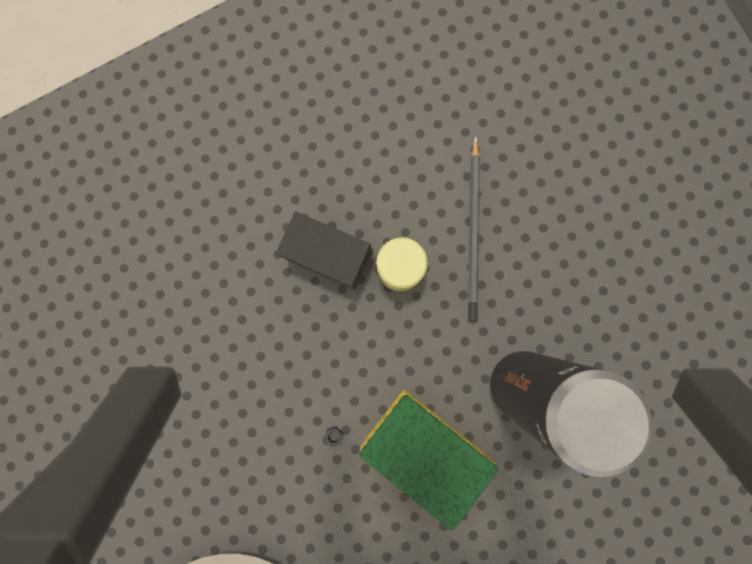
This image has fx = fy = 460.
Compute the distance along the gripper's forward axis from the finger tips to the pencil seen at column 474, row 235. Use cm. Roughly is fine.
About 26 cm
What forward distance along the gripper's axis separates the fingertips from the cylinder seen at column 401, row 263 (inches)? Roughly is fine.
About 9 in
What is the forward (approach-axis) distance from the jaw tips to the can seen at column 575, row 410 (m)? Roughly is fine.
About 0.10 m
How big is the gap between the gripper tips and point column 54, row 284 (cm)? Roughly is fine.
About 39 cm
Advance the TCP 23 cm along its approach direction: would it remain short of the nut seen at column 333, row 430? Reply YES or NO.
NO
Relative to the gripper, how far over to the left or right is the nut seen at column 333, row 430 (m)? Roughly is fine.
Left: 0.04 m
